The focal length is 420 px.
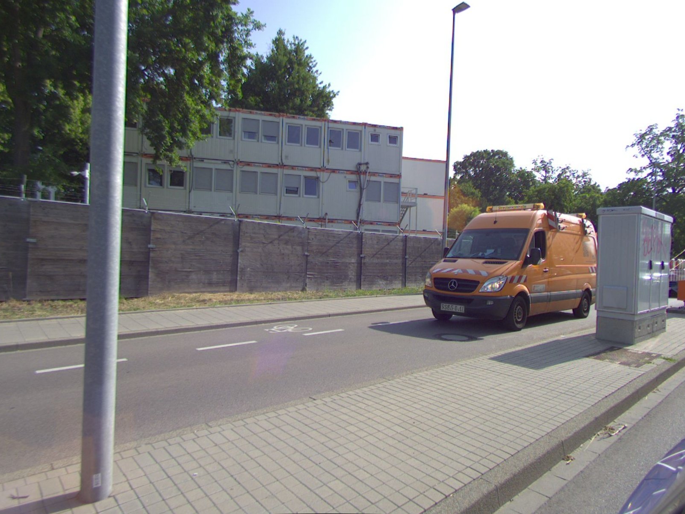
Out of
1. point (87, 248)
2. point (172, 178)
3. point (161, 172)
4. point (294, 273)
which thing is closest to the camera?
point (87, 248)

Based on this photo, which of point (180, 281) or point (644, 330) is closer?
point (644, 330)

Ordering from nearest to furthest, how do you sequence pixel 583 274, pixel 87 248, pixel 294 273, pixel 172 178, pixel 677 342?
pixel 677 342
pixel 87 248
pixel 583 274
pixel 294 273
pixel 172 178

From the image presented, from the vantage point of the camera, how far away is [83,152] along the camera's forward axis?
86.0ft

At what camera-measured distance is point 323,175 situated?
24.4 m

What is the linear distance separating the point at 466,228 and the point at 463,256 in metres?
1.27

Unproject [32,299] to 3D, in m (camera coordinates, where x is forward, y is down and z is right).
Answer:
(8.81, 0.86, -6.57)

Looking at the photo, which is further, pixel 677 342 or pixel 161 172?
pixel 161 172

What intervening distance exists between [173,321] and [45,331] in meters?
2.02

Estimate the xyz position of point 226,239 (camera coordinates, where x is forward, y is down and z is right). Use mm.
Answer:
(11762, -484, -3252)

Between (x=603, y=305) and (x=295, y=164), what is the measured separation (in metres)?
19.0

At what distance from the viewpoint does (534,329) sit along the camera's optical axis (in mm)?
8581

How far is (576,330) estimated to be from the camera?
7.80 m

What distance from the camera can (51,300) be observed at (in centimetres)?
901

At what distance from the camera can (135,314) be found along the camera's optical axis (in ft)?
27.6

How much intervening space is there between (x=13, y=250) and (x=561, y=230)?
474 inches

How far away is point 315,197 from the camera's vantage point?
958 inches

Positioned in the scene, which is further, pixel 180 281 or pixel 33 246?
pixel 180 281

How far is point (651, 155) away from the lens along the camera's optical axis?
63.5 metres

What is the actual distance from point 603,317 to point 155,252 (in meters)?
9.63

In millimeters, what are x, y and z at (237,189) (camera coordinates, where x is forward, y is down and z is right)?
(23144, -3548, -5771)

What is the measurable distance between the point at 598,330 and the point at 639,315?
767 millimetres

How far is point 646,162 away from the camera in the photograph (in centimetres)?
6338
